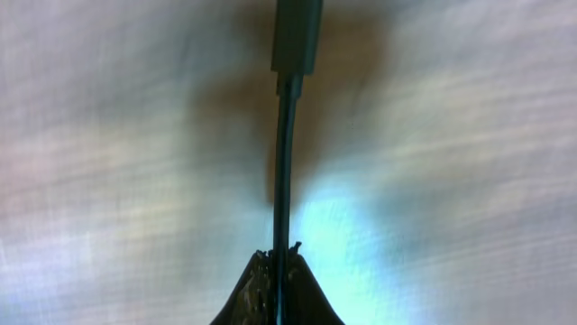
Which of the point at (x=490, y=295) and the point at (x=117, y=48) is at the front, depth-wise?
the point at (x=117, y=48)
From this vantage point, how far off is the point at (x=441, y=295) (centimetres)?
about 13.1 centimeters
Distance from the point at (x=441, y=295) to the point at (x=446, y=24) (centimetres)?
about 11.3 centimeters
Estimate the distance between the camera and the point at (x=286, y=56). Measure in centimetres.
about 8.4 centimeters
Distance, the point at (x=521, y=171) to the point at (x=117, y=48) (centimetres)?
about 14.0 centimeters
